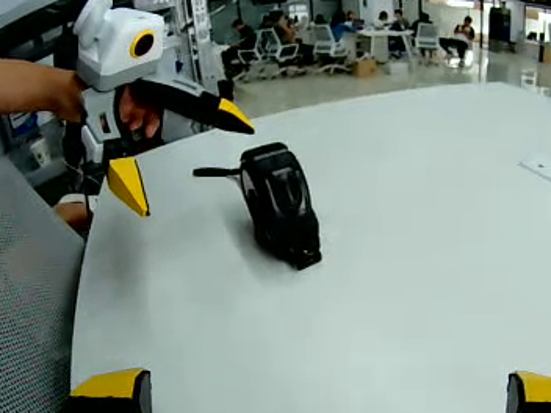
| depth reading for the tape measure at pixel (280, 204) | 26 cm |
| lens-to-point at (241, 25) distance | 496 cm |
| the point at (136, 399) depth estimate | 9 cm |
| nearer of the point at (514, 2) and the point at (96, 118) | the point at (96, 118) |
